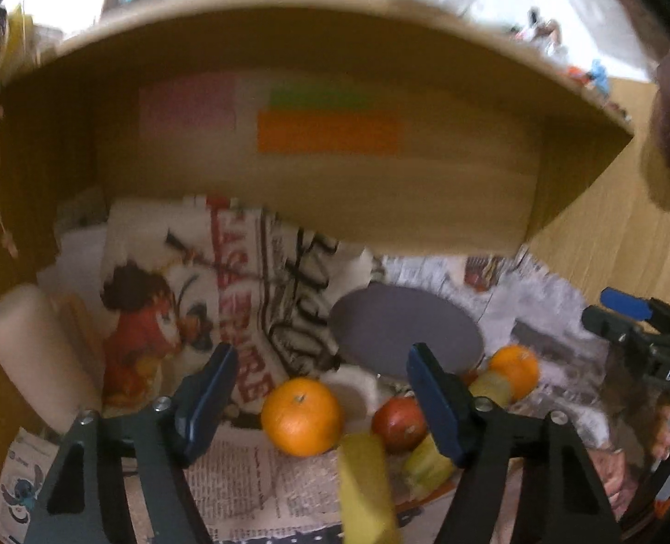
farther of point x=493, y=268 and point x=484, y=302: point x=493, y=268
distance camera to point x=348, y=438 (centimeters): 18.9
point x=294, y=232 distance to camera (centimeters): 32.0
